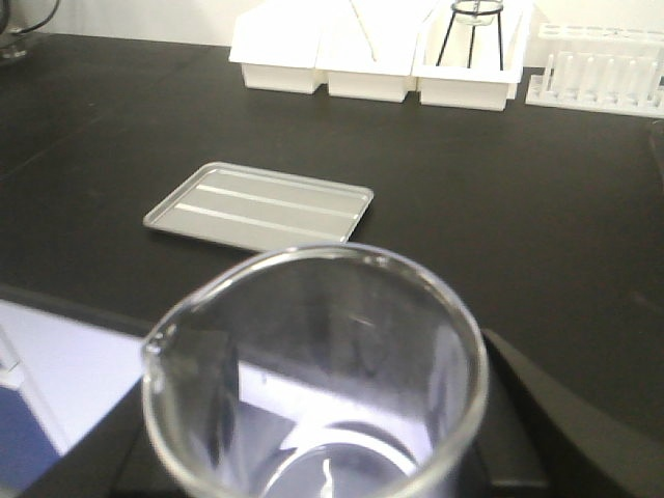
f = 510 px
Quick one: pixel <191, 46> or pixel <591, 254>, which is farther out from the camera?
Options: pixel <591, 254> | pixel <191, 46>
pixel <191, 46>

What's the distance between pixel <56, 71> and pixel <558, 331>?
Options: 104.6 cm | 567.2 cm | 183.8 cm | 322.9 cm
104.6 cm

Looking at this photo, would you say pixel <56, 71> is nearer to the camera than pixel <497, 443>?
Options: No | Yes
No

